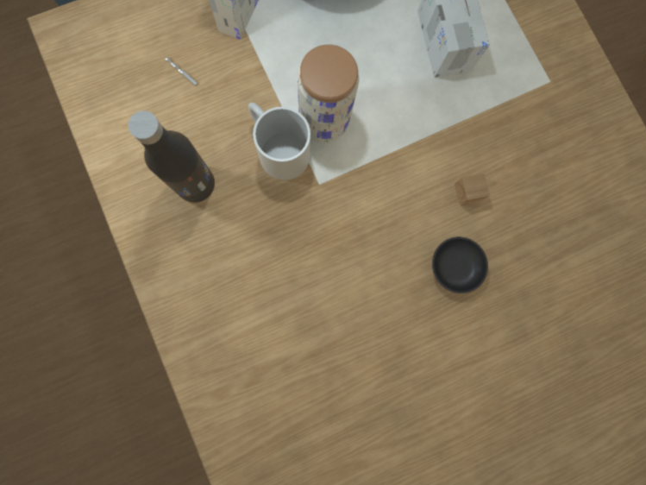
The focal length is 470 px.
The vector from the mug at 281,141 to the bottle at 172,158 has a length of 22 cm.
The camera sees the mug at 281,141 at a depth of 72 cm.
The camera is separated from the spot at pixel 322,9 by 75 cm.
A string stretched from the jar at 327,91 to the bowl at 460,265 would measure 33 cm.
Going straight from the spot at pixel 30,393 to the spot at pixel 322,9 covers 128 cm.
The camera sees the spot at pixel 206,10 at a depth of 75 cm.
